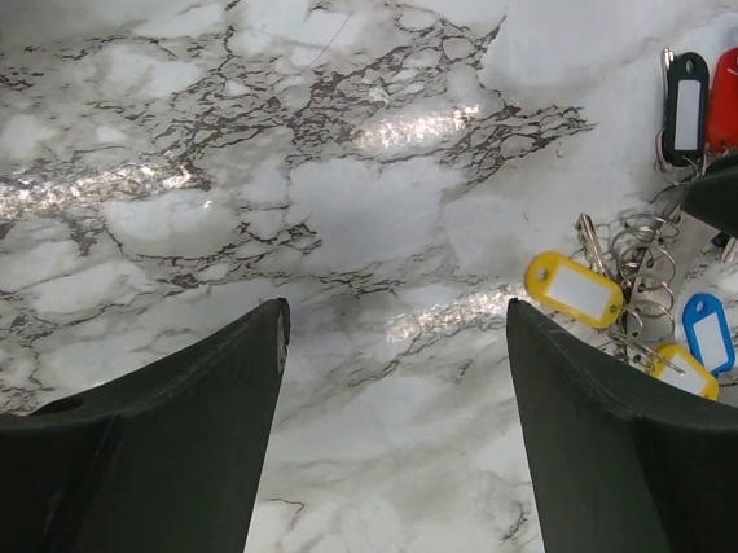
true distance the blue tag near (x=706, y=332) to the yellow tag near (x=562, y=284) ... 8.9 centimetres
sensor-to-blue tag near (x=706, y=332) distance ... 24.6 centimetres
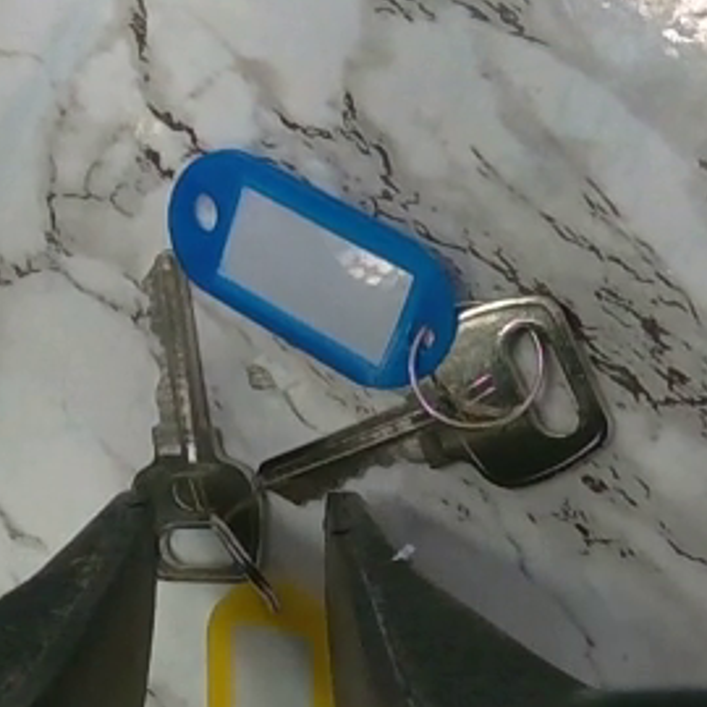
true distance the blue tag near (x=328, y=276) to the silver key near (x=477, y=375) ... 2.5 centimetres
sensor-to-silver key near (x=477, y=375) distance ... 14.0 centimetres
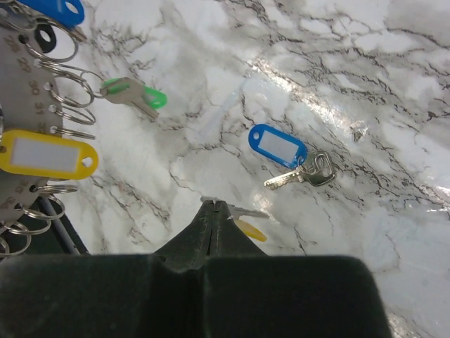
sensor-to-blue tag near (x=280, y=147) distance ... 20.9 centimetres
